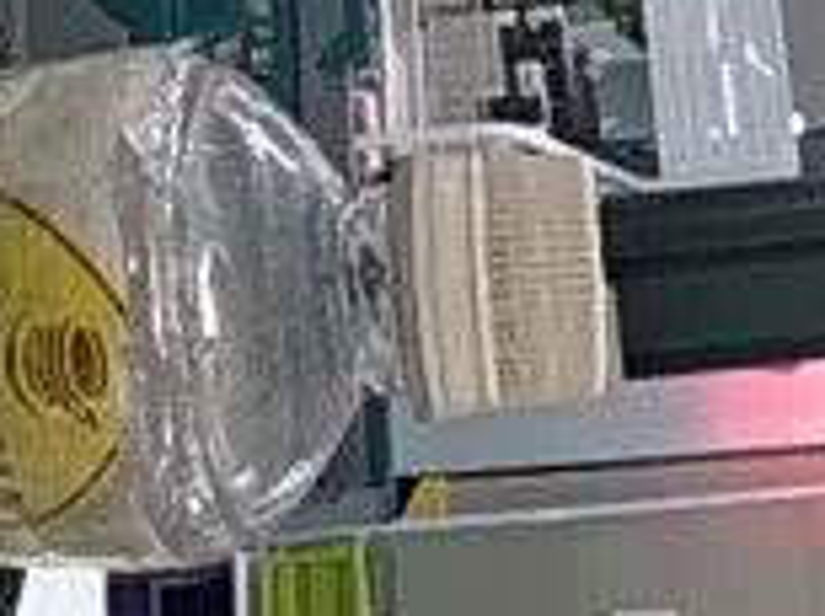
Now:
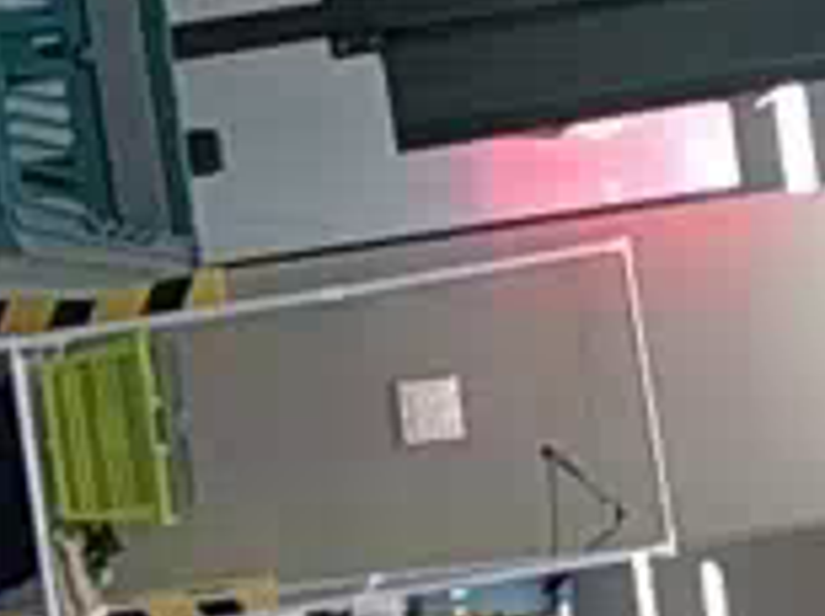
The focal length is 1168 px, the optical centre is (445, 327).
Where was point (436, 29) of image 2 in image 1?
[672, 261]
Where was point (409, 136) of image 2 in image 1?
[640, 363]
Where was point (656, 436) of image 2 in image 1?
out of view
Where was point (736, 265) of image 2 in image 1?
out of view
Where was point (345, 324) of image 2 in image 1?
[563, 546]
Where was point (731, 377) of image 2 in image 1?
out of view
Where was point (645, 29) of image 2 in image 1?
out of view
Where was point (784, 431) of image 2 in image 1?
out of view
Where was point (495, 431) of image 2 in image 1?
out of view
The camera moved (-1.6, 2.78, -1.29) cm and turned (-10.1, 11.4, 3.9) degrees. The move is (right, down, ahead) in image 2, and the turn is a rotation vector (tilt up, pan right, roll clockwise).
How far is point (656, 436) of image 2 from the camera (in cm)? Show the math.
Same point in image 1: out of view, so can't triangulate
Depth by eye ≈ 230.4 cm
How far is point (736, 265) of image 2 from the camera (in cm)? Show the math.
Same point in image 1: out of view, so can't triangulate
Depth by eye ≈ 241.4 cm
